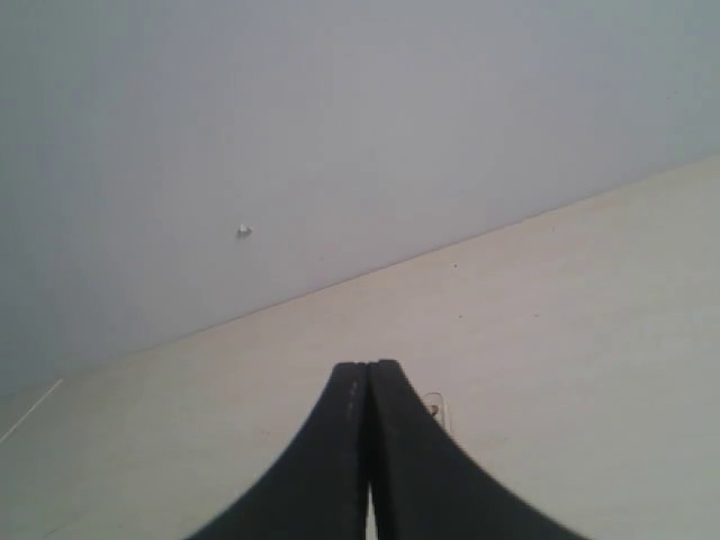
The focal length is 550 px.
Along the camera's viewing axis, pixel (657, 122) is 59 cm out.
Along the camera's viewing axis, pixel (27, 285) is 95 cm out.
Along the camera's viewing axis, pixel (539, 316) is 49 cm out.
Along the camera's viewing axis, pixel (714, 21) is 53 cm out.
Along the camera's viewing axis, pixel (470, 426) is 42 cm out.
